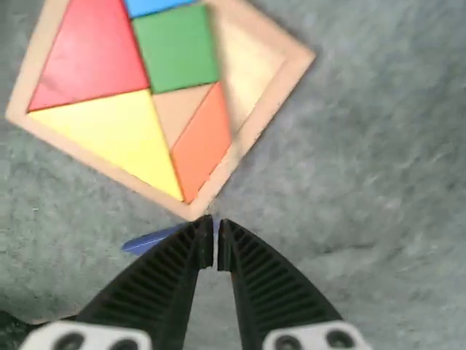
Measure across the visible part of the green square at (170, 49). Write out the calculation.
True size: about 3.7 cm
Edge pixels: (142, 55), (213, 41)
Size in the image = sqrt((213 - 142)^2 + (55 - 41)^2) = 72 px
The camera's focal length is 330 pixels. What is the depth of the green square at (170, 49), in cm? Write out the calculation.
Distance = focal length * true size / size in the image = 330 * 3.7 / 72 = 17.0 cm
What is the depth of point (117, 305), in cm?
8.3
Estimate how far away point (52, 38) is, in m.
0.165
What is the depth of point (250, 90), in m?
0.182
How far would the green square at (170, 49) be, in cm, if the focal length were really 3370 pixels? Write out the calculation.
Distance = focal length * true size / size in the image = 3370 * 3.7 / 72 = 173.2 cm
